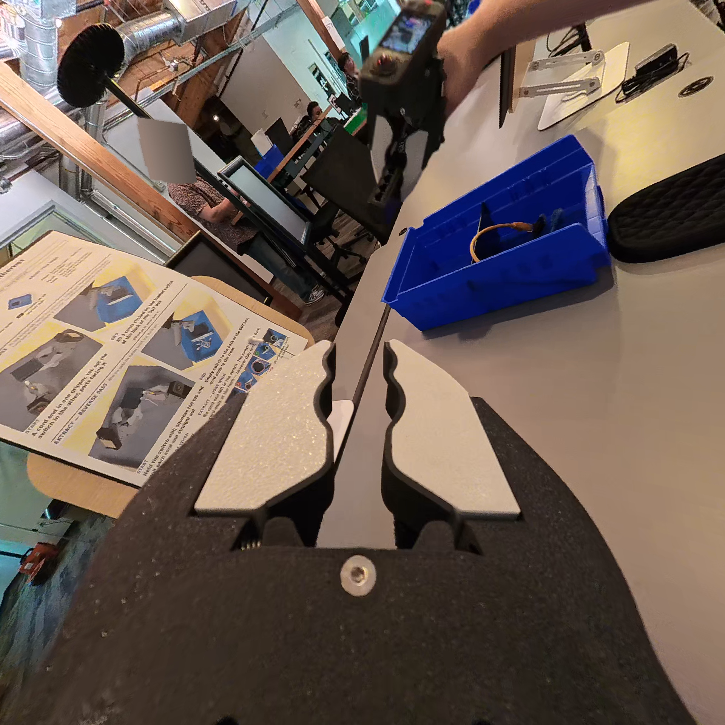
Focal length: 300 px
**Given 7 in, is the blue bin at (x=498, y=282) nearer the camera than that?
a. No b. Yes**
a

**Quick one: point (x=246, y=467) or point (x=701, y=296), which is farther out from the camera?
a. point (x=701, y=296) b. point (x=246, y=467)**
a

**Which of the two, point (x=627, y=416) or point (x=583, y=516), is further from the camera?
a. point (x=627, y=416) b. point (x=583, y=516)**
a

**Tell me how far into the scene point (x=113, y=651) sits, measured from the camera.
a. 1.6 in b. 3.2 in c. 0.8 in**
a

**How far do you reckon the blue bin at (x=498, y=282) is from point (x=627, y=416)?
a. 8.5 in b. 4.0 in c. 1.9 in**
a

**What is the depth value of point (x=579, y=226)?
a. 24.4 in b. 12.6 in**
b

